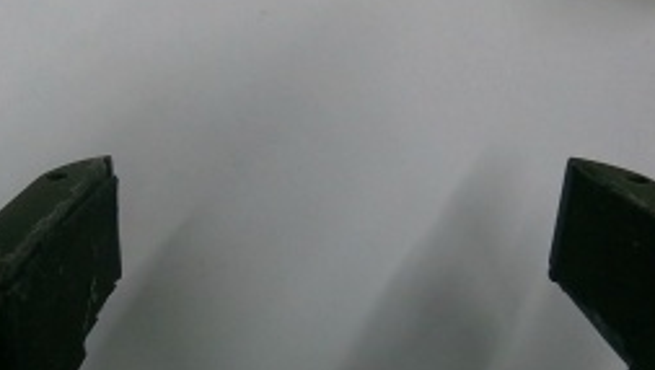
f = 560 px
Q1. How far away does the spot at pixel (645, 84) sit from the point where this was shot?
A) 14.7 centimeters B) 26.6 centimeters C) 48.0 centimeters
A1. A

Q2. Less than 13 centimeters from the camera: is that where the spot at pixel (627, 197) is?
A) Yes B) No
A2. A

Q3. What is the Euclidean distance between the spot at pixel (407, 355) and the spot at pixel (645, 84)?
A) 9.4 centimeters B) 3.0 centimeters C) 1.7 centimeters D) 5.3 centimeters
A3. A

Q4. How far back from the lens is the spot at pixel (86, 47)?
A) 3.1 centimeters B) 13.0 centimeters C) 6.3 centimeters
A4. B

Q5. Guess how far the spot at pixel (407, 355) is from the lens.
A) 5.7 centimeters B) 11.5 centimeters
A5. B

